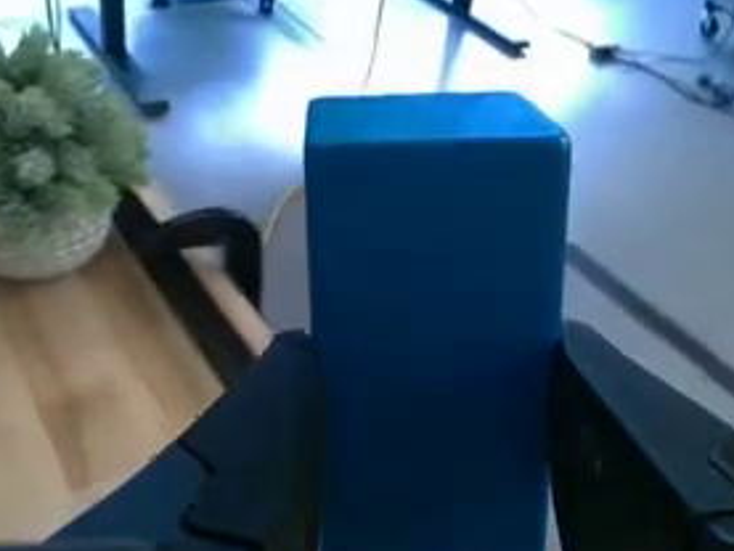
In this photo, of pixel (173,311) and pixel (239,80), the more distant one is pixel (239,80).
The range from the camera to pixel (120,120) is 496 mm.
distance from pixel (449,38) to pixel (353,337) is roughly 3206 mm
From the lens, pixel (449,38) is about 3164 mm away.
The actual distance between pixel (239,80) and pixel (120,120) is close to 2257 mm.
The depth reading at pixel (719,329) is 1974 mm.
